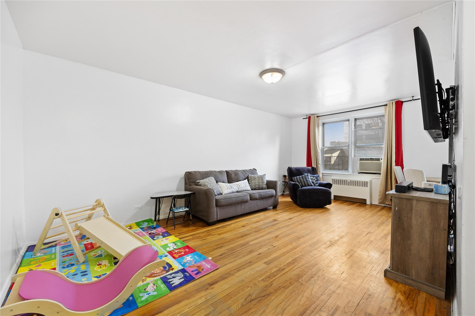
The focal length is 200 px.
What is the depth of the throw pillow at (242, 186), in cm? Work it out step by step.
Endpoints: (232, 183), (247, 180)
Real size ≈ 34.8 cm
Size in the image = √((247 - 232)² + (183 - 180)²) = 15 px
Distance = focal length · real size / size in the image = 200 · 34.8 / 15 = 464.0 cm
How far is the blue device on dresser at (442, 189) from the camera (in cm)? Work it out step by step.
Endpoints: (433, 188), (450, 190)
Real size ≈ 15.6 cm
Size in the image = √((450 - 433)² + (190 - 188)²) = 17 px
Distance = focal length · real size / size in the image = 200 · 15.6 / 17 = 183.5 cm
